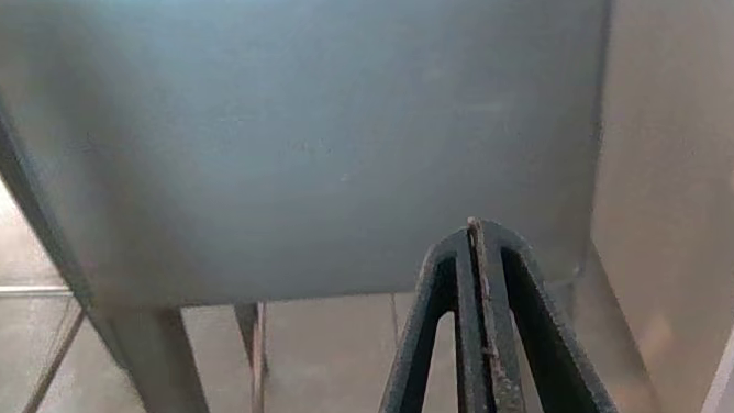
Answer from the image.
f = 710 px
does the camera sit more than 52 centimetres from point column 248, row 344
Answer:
yes
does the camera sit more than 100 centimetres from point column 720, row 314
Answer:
no
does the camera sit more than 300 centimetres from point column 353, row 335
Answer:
no
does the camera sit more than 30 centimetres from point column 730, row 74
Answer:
yes
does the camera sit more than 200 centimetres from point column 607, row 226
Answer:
no
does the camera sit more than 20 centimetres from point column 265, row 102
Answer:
yes
